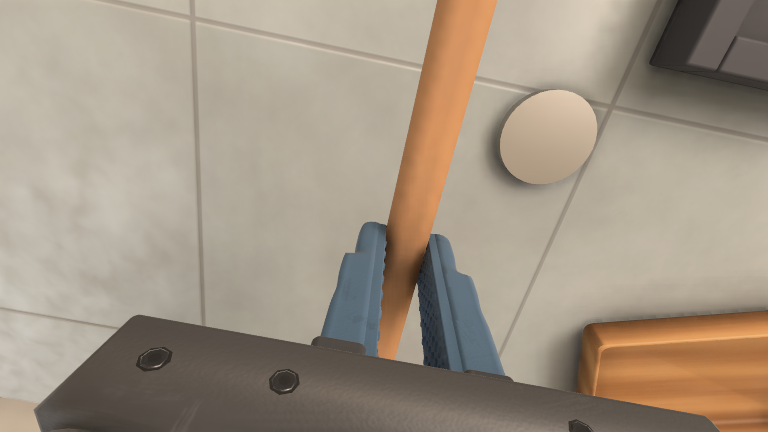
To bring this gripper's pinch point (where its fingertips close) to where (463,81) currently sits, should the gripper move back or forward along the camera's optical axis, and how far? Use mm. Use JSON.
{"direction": "back", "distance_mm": 42}

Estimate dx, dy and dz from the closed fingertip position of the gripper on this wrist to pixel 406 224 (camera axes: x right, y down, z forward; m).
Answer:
(0.001, -0.011, -0.021)

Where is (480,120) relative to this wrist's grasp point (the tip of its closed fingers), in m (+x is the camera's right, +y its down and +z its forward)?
(0.064, -0.085, 0.101)

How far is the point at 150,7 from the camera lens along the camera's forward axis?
0.23m

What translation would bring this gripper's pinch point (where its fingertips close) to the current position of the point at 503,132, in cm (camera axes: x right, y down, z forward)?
(7.8, -7.4, 9.5)

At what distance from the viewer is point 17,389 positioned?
0.40 metres

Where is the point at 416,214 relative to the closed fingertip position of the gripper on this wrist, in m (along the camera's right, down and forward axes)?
(0.004, -0.015, -0.023)

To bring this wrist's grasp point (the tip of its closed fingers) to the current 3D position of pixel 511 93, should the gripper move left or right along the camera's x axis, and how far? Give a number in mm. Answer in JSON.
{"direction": "right", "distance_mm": 83}

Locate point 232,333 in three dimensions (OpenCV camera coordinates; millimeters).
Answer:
(-27, 21, 62)

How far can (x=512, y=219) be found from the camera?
28.5cm

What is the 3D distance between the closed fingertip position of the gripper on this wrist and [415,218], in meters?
0.03

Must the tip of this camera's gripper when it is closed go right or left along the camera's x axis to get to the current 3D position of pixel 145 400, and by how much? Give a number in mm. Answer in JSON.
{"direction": "left", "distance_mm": 42}

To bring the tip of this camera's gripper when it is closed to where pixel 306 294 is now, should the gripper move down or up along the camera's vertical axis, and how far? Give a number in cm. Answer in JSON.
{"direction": "down", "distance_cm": 6.1}

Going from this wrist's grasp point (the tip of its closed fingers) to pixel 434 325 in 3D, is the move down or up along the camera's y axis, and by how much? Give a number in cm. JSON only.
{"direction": "down", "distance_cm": 1.9}

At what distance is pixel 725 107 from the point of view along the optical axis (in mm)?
243

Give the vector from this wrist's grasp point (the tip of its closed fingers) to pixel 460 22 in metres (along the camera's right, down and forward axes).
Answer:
(0.015, -0.072, -0.050)

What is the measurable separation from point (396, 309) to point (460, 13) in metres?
0.11

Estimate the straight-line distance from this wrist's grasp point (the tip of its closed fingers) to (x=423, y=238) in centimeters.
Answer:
2.0
